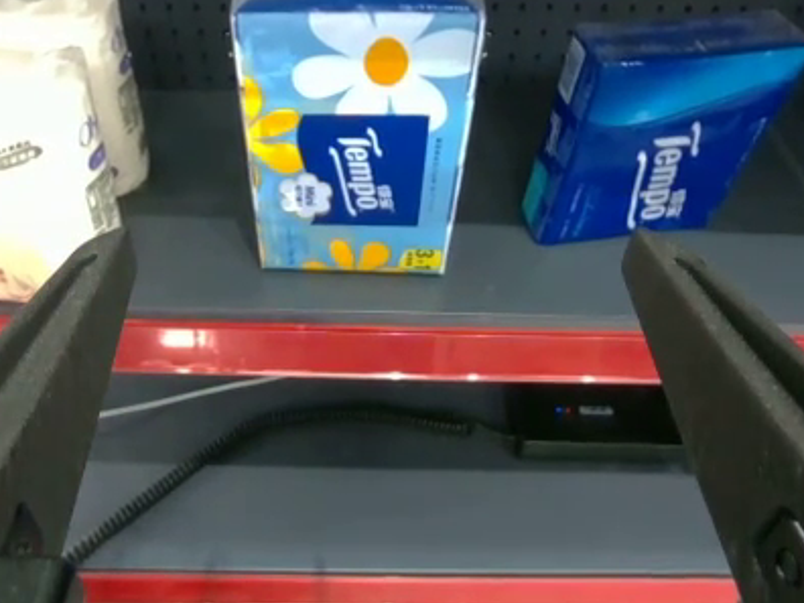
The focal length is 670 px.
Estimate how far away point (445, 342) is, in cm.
45.5
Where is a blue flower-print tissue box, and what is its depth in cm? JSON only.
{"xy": [356, 19], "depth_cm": 34.8}
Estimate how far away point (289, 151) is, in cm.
40.7
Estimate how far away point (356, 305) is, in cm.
46.7
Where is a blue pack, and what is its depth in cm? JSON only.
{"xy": [673, 88], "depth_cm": 41.4}
